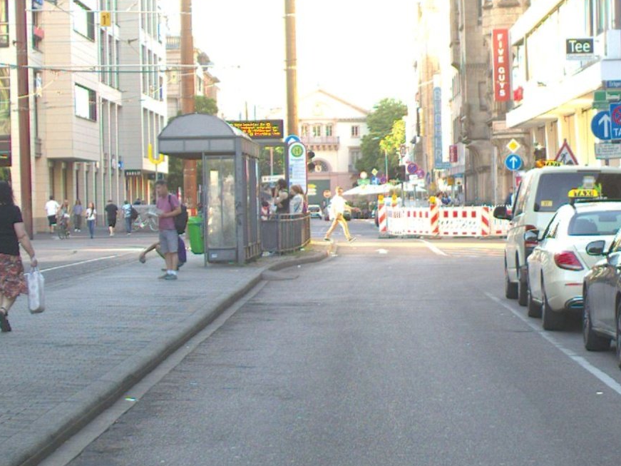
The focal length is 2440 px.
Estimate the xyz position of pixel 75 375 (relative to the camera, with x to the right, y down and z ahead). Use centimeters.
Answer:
(-186, 112, 1936)

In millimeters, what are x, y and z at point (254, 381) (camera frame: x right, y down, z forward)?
(-472, 1247, 20685)

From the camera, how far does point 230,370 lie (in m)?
22.3

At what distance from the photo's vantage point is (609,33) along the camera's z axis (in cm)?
6807

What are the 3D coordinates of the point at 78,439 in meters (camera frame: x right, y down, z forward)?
(-1.39, 1.24, 14.75)

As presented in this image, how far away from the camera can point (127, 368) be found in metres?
20.4

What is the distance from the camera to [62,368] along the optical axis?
66.6 ft

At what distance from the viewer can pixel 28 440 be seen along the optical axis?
1428 centimetres

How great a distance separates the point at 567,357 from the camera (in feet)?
78.0

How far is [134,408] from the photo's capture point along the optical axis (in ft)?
59.6

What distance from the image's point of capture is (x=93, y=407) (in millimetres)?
16574

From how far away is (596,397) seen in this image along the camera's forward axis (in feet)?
61.9
